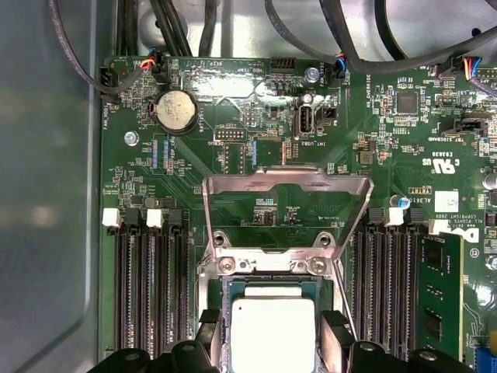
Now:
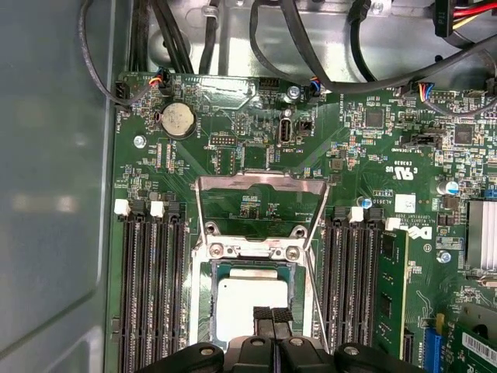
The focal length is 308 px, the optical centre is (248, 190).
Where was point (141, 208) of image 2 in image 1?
[135, 218]
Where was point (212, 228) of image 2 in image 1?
[221, 239]
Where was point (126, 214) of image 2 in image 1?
[117, 225]
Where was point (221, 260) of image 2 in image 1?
[233, 277]
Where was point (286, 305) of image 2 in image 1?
[313, 327]
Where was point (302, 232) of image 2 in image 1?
[327, 240]
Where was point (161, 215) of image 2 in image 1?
[159, 225]
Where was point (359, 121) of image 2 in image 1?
[390, 107]
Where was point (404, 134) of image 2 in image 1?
[442, 120]
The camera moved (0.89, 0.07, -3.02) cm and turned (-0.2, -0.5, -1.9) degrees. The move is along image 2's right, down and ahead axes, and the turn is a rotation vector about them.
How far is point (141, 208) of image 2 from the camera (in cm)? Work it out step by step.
Same point in image 1: (135, 218)
Lens distortion: small
Corrected for the turn = (135, 218) rotated by (0.2, 0.5, 1.9) degrees = (137, 213)
Disparity in y = 213 - 208 = 5 px, too small to triangulate
Depth ≈ 17.4 cm
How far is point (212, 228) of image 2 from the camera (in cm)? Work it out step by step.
Same point in image 1: (221, 239)
Lens distortion: small
Corrected for the turn = (221, 239) rotated by (0.2, 0.5, 1.9) degrees = (222, 237)
Disparity in x = 222 - 212 = 10 px
Pixels from centre = 222 - 248 = -26 px
Depth = (focal length × move right - pixels from centre × move ahead) / disparity = (308 × 0.89 - (-26) × (-3.02)) / 10 = (274.12 - 78.52) / 10 = 195.6 / 10 = 19.6 cm
